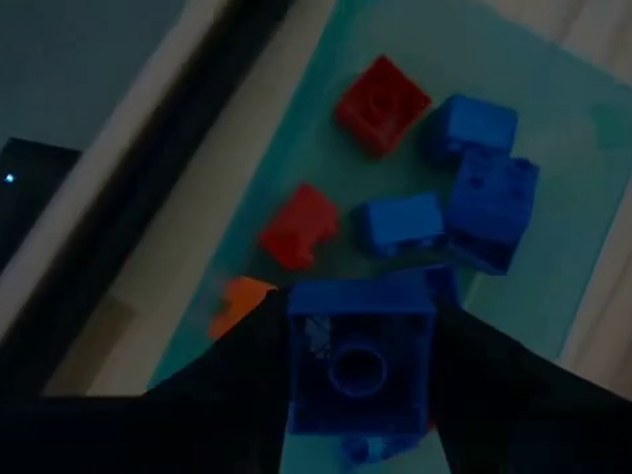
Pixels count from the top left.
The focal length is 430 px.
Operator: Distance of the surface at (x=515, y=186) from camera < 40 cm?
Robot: yep
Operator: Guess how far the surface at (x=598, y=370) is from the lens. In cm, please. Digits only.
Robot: 22.2
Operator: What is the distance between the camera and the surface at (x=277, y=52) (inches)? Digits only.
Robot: 8.2
